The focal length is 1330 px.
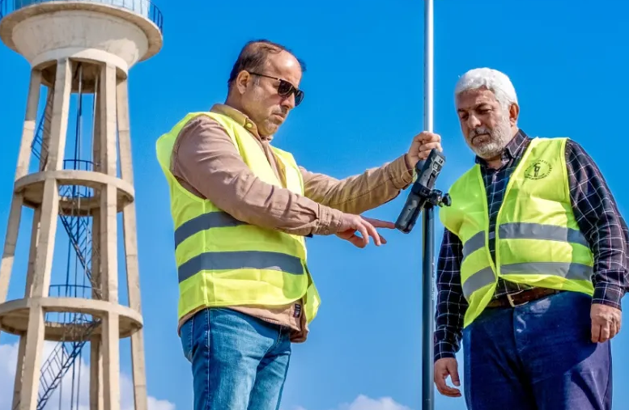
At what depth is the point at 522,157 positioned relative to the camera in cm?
680

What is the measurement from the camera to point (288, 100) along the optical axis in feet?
22.7

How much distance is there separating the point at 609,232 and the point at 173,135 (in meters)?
2.23

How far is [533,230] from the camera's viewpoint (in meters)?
6.51

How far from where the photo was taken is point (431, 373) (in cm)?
647

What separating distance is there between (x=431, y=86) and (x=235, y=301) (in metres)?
1.69

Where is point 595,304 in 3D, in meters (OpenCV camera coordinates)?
(1.31, 0.47, 6.22)

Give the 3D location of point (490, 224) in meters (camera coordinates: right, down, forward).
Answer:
(0.89, 0.10, 6.69)

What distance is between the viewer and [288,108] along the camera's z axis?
6.95 meters

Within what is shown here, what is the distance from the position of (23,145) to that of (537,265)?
35076mm

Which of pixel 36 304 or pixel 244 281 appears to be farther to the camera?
pixel 36 304

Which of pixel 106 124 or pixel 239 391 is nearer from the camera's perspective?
pixel 239 391

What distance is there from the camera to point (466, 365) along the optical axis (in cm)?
663

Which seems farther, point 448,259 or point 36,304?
point 36,304

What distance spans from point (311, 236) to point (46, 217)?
1294 inches

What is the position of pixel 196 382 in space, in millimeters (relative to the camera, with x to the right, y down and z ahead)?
(-550, 829, 6173)

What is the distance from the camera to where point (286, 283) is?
6373mm

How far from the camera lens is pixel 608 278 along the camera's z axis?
6.26 m

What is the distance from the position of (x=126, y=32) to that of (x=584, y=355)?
34.7 meters

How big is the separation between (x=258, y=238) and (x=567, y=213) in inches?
60.7

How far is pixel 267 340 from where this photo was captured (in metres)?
6.27
